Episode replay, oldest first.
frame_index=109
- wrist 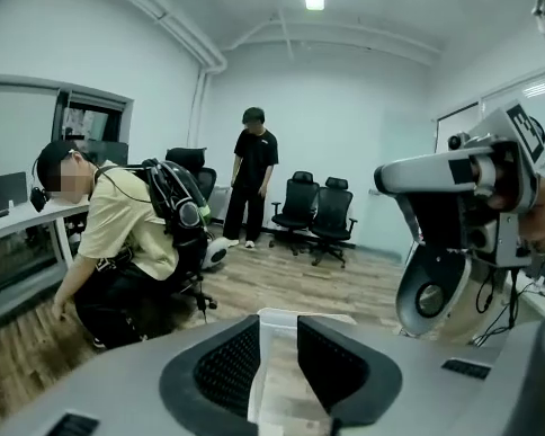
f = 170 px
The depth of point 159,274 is 72 cm.
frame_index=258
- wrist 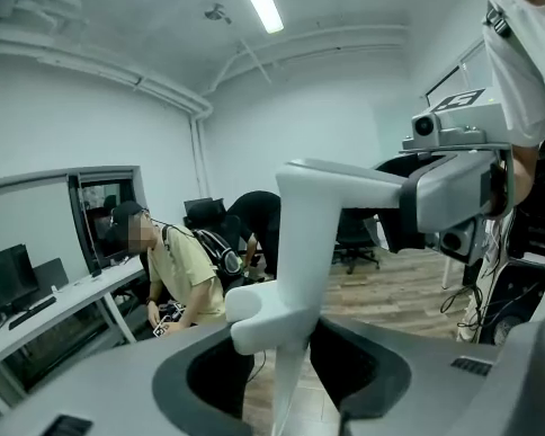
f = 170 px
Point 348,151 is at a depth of 234 cm.
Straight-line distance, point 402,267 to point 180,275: 231 cm.
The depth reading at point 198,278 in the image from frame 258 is 74 cm.
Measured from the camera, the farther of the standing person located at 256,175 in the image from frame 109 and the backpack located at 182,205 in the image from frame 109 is the standing person.
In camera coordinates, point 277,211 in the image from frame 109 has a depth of 252 cm.
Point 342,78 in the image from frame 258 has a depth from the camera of 214 cm.
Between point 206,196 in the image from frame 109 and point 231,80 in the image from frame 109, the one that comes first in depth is point 206,196 in the image from frame 109.
